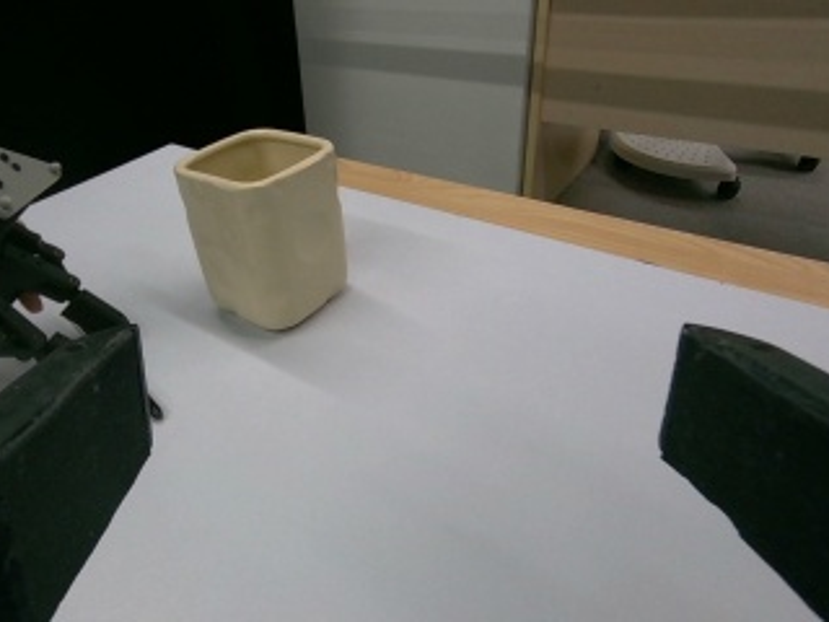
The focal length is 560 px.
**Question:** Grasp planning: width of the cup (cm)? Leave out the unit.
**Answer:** 9.4

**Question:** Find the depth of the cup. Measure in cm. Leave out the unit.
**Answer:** 38.4

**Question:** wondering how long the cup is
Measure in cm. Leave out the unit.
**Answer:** 13.4

